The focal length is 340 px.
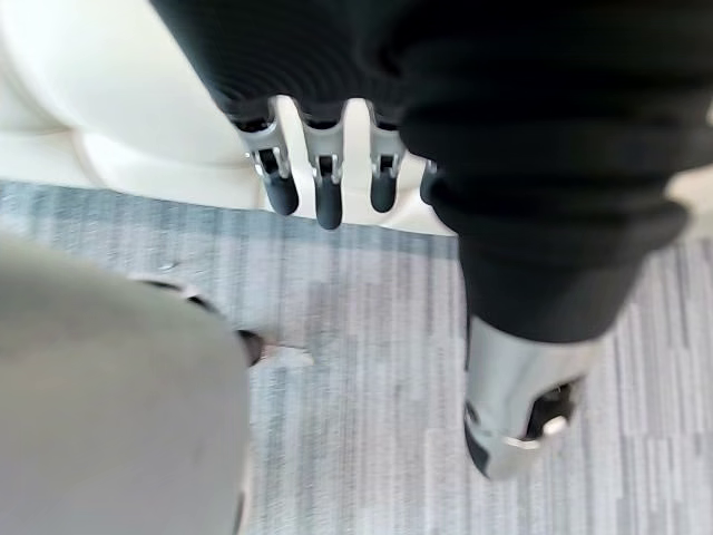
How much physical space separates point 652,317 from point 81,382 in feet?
3.799

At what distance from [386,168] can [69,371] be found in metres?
0.161

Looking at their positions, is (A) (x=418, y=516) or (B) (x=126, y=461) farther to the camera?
(A) (x=418, y=516)

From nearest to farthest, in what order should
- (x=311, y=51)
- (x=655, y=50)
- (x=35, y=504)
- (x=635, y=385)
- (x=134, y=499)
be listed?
(x=655, y=50)
(x=311, y=51)
(x=35, y=504)
(x=134, y=499)
(x=635, y=385)

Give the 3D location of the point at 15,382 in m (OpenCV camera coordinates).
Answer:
(-0.131, 0.040, 0.123)

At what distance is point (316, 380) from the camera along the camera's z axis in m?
0.615

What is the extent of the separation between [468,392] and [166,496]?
0.393ft

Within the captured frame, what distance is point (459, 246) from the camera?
63mm

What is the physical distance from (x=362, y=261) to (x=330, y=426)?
31.5 centimetres

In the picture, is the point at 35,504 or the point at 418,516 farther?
the point at 418,516

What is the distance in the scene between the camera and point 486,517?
67.3 centimetres

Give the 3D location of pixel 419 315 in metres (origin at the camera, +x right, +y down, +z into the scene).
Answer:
(0.108, 0.082, 0.691)

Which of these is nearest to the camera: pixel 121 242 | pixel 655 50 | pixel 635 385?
pixel 655 50

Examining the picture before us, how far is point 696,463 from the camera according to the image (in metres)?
0.868

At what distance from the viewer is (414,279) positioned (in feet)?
2.296

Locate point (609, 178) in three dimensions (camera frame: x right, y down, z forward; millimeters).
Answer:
(32, -13, 45)

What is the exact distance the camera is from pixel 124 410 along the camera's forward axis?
15.6cm

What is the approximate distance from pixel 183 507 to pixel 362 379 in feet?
1.726

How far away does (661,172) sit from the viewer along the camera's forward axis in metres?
0.045

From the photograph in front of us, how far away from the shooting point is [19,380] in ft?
0.409

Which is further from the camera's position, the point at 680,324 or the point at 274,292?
the point at 680,324

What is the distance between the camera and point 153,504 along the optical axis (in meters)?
0.117

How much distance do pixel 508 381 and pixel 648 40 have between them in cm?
5.5
